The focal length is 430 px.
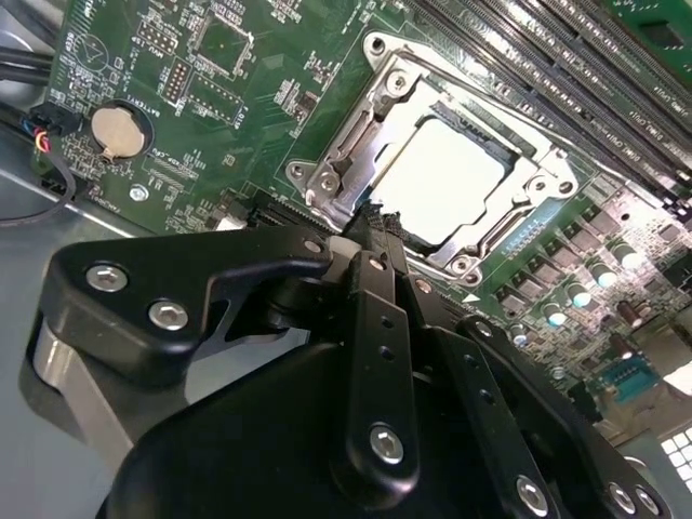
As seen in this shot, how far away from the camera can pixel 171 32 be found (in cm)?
14.8

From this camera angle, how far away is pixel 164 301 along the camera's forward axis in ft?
0.237

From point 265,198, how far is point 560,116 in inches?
4.65

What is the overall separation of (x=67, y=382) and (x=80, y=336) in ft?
0.035

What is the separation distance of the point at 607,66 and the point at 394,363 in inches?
5.32

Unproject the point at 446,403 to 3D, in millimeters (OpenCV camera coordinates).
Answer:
(20, 29, 85)

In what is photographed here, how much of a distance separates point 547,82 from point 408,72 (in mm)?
50

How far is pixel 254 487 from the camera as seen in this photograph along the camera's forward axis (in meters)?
0.055

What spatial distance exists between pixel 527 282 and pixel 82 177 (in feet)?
0.652

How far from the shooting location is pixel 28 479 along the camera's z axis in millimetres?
260

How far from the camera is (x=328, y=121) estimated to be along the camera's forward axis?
16.3 centimetres

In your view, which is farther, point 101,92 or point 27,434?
point 27,434

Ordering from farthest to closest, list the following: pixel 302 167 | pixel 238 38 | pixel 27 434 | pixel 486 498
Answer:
pixel 27 434, pixel 302 167, pixel 238 38, pixel 486 498

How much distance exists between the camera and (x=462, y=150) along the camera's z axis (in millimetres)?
159

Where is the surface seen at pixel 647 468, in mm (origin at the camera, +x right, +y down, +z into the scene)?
(145, 101, 203)

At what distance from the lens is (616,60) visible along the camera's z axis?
0.145 meters

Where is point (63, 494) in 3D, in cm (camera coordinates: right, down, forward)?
(-16.5, 13.9, 24.9)

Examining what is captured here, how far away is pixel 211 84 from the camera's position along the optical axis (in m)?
0.157

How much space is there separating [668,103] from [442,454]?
0.156 metres

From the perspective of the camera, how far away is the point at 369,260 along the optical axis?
121 mm

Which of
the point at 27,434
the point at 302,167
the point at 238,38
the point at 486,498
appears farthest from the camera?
the point at 27,434

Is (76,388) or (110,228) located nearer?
(76,388)

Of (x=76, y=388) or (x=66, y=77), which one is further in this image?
(x=66, y=77)
